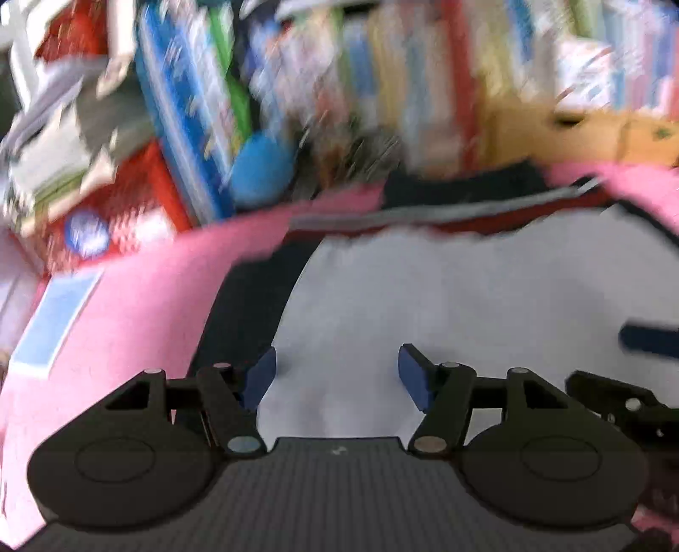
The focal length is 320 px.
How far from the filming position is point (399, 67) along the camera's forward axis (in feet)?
0.928

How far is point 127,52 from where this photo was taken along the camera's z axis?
22.4 cm

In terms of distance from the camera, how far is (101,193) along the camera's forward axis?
309 mm

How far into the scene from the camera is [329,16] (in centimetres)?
24.5

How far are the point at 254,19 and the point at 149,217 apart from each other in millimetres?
262

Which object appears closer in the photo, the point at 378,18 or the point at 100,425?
the point at 100,425

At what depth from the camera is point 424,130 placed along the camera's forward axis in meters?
0.328

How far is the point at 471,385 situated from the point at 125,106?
1.345ft

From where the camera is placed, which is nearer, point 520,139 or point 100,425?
point 100,425

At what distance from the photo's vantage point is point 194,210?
35.1 cm

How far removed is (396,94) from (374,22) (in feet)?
0.289

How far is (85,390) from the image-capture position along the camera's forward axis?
0.231 m

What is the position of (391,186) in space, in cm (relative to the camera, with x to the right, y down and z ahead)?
(5.5, -8.2, 29.1)

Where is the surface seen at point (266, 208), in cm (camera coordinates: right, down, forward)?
(-7.7, -7.3, 34.9)

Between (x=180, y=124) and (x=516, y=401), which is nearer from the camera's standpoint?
(x=516, y=401)

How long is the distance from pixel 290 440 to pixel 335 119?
33.3 cm

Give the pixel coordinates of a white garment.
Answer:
(425,289)

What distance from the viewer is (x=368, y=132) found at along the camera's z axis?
13.09 inches
